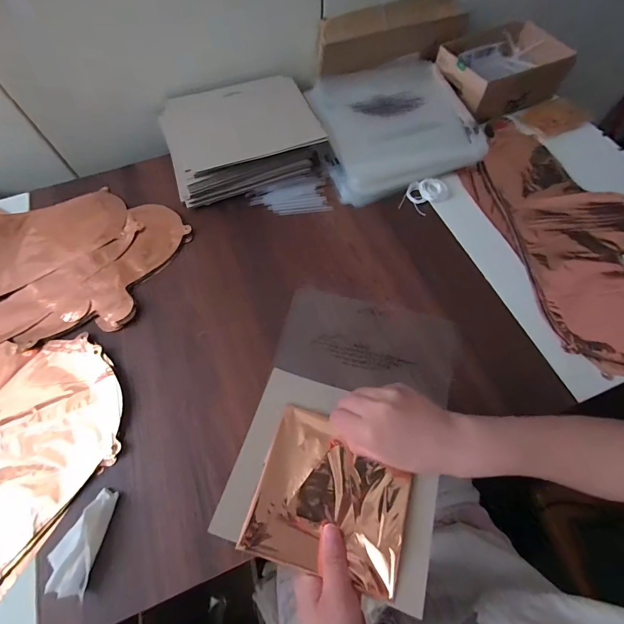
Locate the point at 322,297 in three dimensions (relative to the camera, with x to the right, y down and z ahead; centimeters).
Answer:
(1.4, -1.9, 41.3)

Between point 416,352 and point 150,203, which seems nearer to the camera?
point 416,352

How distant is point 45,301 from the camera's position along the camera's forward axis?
408 millimetres

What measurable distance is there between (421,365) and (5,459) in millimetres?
454

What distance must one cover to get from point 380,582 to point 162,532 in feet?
0.669

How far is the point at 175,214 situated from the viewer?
46.7 centimetres

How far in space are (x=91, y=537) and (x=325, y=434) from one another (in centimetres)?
23.3

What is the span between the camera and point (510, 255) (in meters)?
0.431

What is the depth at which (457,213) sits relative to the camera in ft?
1.521

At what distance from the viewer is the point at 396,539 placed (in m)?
0.283

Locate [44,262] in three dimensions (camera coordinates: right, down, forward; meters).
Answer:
(-0.355, -0.065, 0.424)

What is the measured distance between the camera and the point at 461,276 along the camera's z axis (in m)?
0.419

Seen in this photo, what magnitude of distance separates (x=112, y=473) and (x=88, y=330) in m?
0.172

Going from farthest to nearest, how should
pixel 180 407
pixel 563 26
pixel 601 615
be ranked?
pixel 563 26 → pixel 180 407 → pixel 601 615

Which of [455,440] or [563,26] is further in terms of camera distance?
[563,26]

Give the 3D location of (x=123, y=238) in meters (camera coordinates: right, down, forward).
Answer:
(-0.266, -0.104, 0.450)

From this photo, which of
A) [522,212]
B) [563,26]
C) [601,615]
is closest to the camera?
[601,615]

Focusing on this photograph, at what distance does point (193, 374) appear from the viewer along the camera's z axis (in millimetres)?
366

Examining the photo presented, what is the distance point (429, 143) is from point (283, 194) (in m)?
0.237

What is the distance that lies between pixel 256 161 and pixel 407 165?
0.742 ft

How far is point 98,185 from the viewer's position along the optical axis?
49.7 centimetres

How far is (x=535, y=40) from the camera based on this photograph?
1.743ft

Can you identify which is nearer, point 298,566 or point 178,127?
point 298,566
